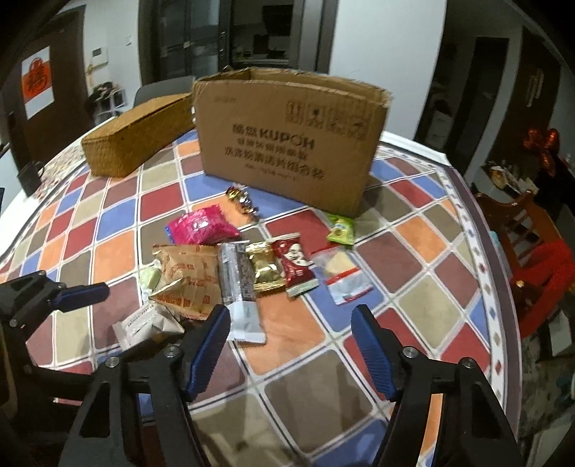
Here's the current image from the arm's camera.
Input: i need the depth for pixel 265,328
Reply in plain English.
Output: From the look of it, pixel 265,328 is 179 mm from the camera.
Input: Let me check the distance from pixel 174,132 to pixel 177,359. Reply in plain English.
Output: The straight-line distance between pixel 174,132 and pixel 177,359 is 504 mm.
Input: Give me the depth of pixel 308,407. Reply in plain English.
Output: The scene depth at pixel 308,407 is 138 mm.
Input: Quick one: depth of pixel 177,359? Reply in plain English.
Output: Measured from the camera, pixel 177,359 is 71 mm away.
